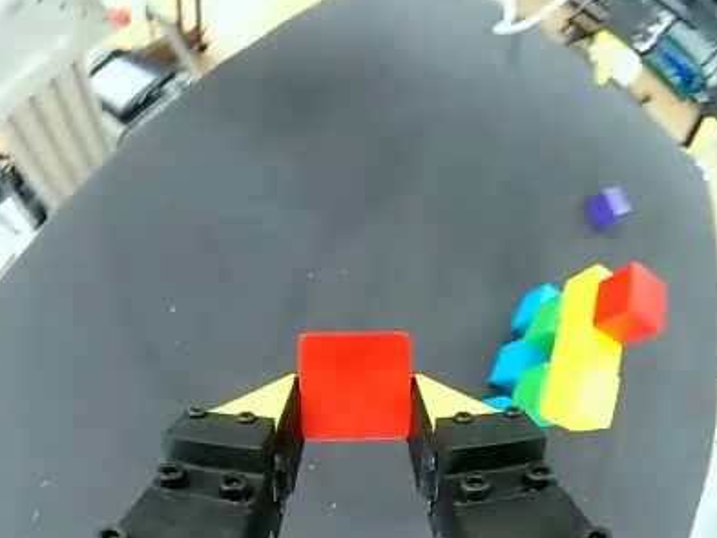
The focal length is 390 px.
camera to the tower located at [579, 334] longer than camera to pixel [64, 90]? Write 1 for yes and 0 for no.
0
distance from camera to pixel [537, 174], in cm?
34.3 centimetres
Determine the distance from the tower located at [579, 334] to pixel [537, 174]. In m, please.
0.213 metres
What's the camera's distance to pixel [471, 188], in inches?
12.4 inches
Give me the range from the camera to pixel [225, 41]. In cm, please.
140.0 centimetres
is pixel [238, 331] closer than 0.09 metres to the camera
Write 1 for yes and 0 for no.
0
